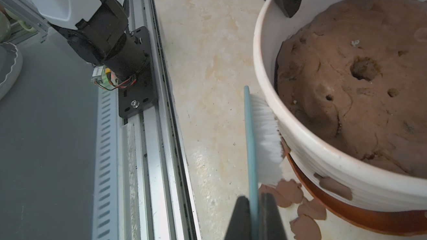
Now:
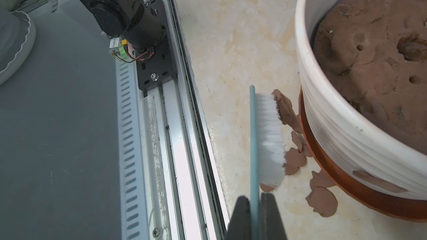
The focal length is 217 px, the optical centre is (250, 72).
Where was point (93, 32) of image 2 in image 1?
[78, 61]
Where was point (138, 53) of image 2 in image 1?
[120, 80]
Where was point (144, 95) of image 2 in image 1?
[124, 123]
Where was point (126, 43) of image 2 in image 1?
[109, 71]
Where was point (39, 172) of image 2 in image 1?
[10, 207]
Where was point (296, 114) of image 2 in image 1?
hidden
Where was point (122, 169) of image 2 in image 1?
[96, 201]
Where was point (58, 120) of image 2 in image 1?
[35, 152]
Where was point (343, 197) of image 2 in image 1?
[319, 223]
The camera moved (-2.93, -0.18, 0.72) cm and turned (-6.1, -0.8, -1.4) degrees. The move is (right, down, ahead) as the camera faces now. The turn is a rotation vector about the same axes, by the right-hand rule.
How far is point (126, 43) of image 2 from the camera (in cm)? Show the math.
In image 1: (109, 71)
Lens distortion: small
Without the rotation = (109, 71) rotated by (6.1, 0.8, 1.4) degrees = (113, 44)
Shift in x = 113 − 126 = -13 px
Pixels from centre = 113 − 250 = -137 px
Depth = (focal length × move right − pixels from centre × move ahead) / shift = (217 × (-2.93) − (-137) × 0.72) / (-13) = (-635.81 − (-98.64)) / (-13) = -537.17 / (-13) = 41.3 cm
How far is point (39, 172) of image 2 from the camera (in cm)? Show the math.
In image 1: (10, 207)
Lens distortion: small, but non-square pixels can throw off triangulation
Depth ≈ 36.6 cm
